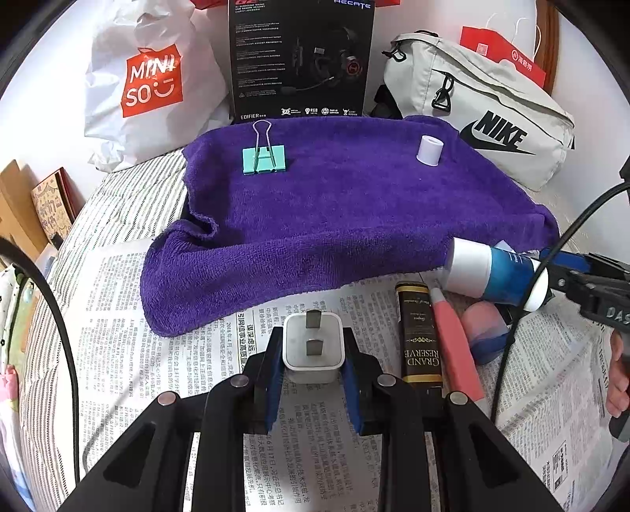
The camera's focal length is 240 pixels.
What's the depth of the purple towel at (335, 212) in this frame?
183 mm.
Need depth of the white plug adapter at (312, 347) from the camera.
93 mm.
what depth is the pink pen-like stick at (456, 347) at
111 mm.
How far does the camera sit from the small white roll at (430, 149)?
238 mm.
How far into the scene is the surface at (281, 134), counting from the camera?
243 mm.
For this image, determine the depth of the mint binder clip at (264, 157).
211 mm.
